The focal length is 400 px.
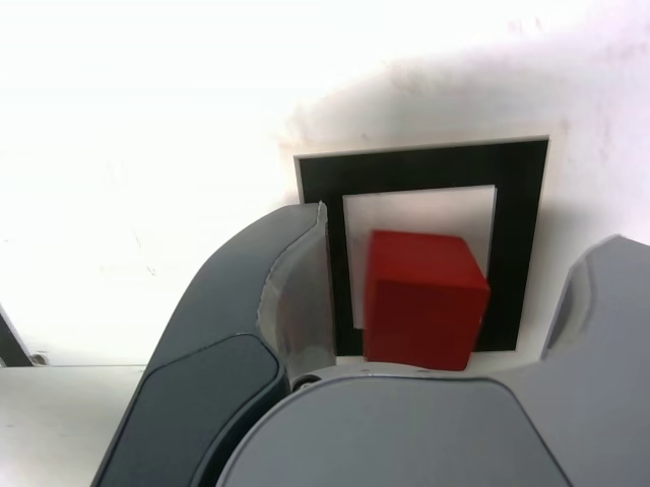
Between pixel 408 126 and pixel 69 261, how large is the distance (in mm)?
169

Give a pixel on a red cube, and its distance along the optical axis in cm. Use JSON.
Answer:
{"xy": [421, 298], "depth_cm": 14.0}

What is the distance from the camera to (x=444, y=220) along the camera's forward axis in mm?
167

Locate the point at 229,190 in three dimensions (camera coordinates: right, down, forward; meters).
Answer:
(-0.039, -0.023, 0.168)

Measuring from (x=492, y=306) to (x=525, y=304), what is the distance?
0.015m

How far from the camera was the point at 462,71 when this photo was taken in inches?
5.50

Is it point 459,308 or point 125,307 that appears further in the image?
point 125,307

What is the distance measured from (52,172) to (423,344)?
171mm

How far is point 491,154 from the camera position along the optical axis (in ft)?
0.500

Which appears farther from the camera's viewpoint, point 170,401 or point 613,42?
point 613,42

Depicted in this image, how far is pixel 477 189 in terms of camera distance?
15.9 centimetres

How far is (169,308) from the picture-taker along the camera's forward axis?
0.200 metres

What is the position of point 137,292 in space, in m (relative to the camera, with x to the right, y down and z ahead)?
(-0.092, 0.024, 0.197)

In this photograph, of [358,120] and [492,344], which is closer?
[358,120]

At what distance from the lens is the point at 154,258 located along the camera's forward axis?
187mm

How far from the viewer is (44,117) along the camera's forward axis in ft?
0.521

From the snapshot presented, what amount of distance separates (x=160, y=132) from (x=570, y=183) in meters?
0.164

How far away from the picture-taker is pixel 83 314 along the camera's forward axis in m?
0.206
